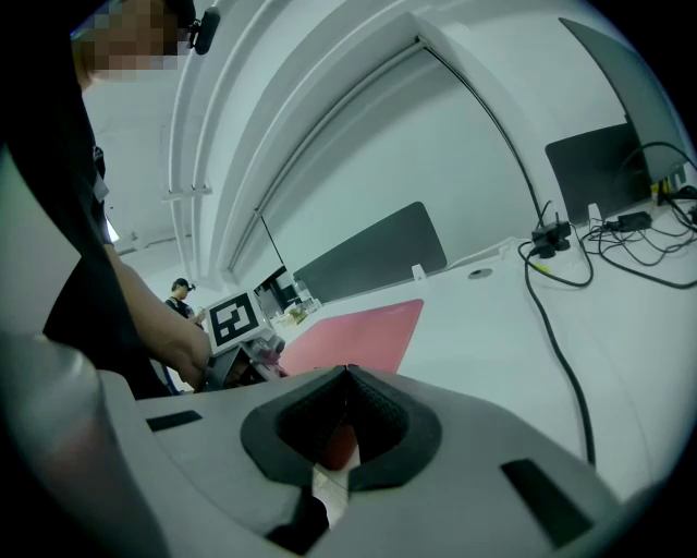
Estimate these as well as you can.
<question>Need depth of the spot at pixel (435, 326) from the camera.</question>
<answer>282 millimetres</answer>
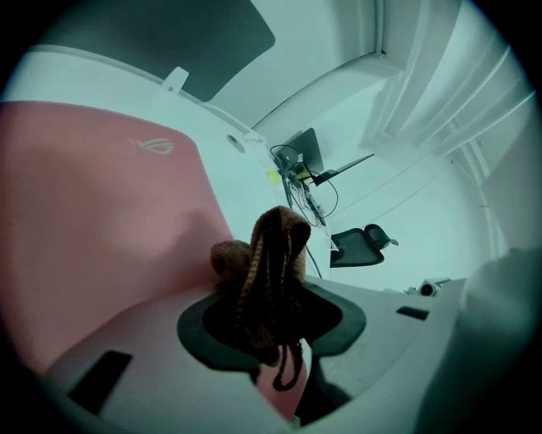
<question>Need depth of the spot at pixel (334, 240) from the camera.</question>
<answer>1009 millimetres</answer>
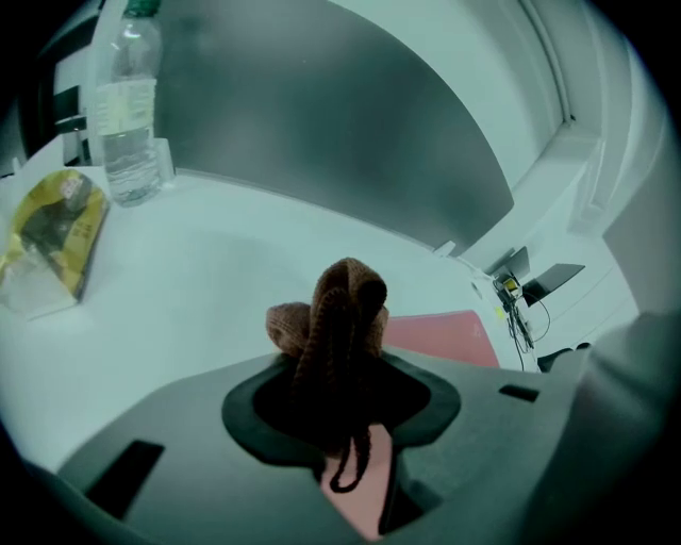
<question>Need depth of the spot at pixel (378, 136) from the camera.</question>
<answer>164 millimetres</answer>
